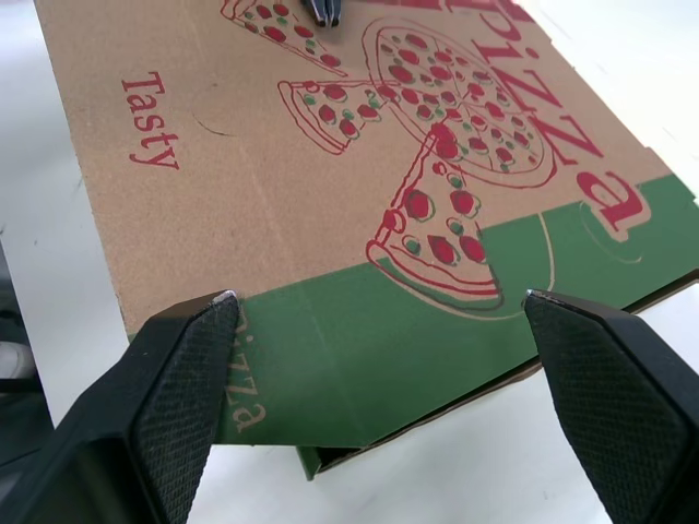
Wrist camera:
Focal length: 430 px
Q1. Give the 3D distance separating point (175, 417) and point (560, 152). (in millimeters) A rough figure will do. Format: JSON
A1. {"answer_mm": 194}

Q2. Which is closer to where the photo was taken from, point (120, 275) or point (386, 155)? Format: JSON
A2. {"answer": "point (120, 275)"}

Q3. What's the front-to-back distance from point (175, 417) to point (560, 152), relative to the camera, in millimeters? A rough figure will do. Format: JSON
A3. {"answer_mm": 129}

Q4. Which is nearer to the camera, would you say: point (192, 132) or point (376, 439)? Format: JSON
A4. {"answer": "point (376, 439)"}

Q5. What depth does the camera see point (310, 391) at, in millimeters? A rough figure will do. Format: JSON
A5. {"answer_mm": 104}

